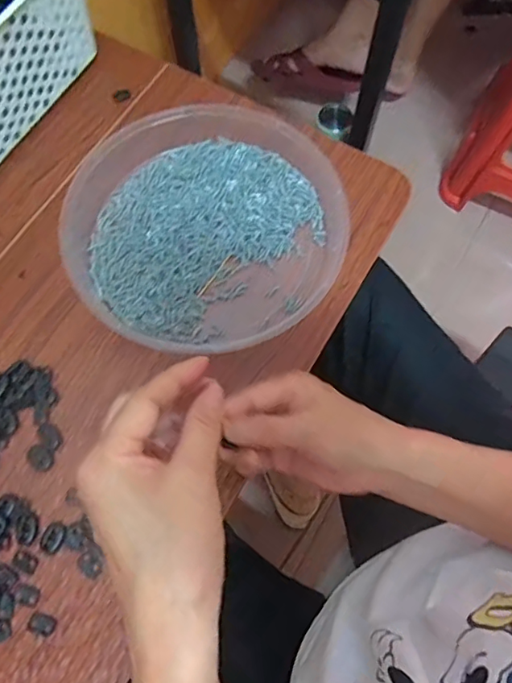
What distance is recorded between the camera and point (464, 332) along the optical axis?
44.02 inches

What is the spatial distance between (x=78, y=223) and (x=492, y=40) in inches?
51.01

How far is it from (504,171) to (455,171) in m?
0.139

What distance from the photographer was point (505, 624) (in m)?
0.262

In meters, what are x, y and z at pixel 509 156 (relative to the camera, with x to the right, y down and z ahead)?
(0.567, -0.413, 1.166)

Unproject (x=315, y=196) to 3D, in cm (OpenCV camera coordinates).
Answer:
(5.4, -13.1, 47.1)

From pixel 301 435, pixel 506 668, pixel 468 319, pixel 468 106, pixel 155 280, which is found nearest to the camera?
pixel 506 668

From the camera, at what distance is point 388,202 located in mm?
487

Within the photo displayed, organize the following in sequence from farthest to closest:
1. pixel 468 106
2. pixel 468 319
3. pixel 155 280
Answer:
pixel 468 106 → pixel 468 319 → pixel 155 280

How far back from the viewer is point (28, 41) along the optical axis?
0.448 m

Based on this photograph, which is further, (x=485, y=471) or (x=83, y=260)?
(x=83, y=260)

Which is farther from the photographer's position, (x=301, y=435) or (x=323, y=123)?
(x=323, y=123)

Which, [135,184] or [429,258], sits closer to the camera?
[135,184]

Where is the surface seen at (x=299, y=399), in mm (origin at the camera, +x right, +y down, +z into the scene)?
(29, 40, 353)

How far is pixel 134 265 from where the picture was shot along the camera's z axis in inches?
17.73

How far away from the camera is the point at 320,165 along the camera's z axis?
460 millimetres

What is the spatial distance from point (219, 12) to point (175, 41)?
30.8 centimetres

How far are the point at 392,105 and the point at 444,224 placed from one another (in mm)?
341

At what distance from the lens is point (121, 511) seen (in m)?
0.230

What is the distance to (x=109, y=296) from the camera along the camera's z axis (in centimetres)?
44.0

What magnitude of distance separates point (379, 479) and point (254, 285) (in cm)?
19.1

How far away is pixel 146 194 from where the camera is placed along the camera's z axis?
47.7 centimetres

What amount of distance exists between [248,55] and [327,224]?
909 mm
